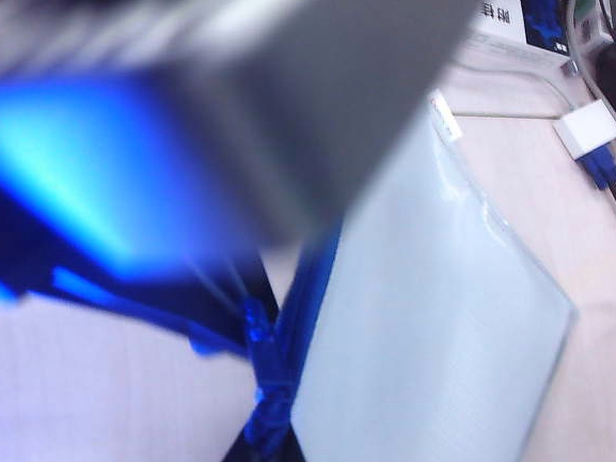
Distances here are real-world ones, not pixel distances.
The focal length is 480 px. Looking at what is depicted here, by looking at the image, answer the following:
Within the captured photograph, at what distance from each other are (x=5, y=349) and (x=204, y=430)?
0.356 ft

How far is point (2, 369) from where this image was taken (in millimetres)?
244

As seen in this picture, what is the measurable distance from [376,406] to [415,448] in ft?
0.12

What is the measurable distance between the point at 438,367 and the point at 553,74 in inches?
12.08

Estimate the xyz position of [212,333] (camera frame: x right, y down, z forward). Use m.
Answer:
(-0.024, 0.025, 0.121)

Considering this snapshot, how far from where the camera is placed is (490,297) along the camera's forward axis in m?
0.36

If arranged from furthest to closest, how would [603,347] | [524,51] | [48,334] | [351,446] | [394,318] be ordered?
[524,51] > [603,347] > [394,318] > [351,446] > [48,334]

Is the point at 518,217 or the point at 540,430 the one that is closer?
the point at 540,430

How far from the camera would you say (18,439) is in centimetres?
23.7

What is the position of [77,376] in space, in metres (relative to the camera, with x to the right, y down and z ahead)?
(-0.119, 0.075, 0.253)

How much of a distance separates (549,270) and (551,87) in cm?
18.1

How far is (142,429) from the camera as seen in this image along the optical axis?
0.26 metres

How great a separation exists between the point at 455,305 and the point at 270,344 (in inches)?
10.35

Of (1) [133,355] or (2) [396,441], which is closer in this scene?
(1) [133,355]

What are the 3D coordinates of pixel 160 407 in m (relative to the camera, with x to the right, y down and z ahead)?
(-0.079, 0.095, 0.262)

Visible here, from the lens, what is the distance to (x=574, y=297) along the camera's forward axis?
38.4 cm

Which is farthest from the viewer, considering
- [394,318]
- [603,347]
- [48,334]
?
[603,347]

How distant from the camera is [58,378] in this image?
250mm

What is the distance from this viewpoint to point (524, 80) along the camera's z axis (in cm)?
44.2

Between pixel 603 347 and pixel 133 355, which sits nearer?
pixel 133 355

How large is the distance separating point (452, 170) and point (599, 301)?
16.3cm

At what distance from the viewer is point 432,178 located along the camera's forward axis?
37.3cm

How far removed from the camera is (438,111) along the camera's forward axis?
0.39m
